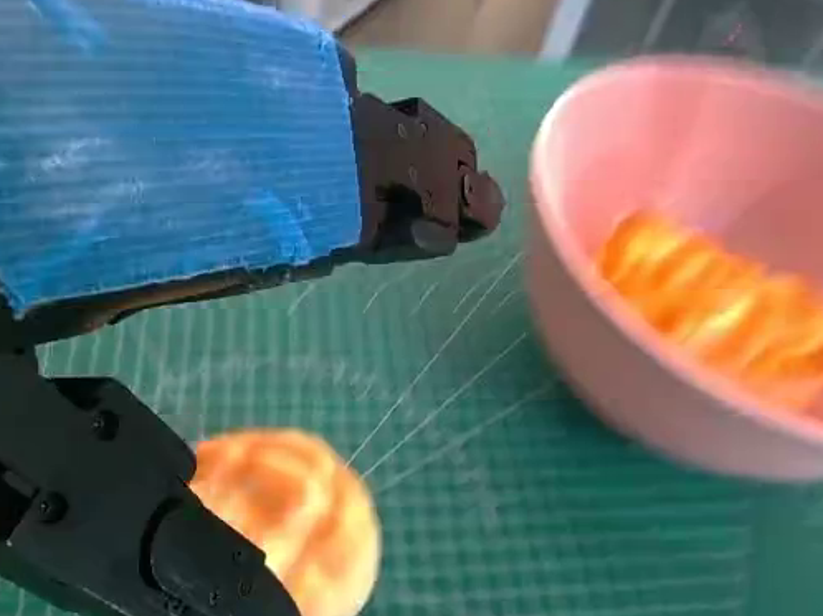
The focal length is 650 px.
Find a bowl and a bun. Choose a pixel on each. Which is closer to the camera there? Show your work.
Bowl: at (618, 393), depth ≈ 23.0 cm
Bun: at (309, 521), depth ≈ 20.8 cm
Depths: 20.8 < 23.0
Answer: bun
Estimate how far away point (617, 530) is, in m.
0.262
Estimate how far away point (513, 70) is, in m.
0.440
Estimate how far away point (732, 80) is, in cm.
30.8
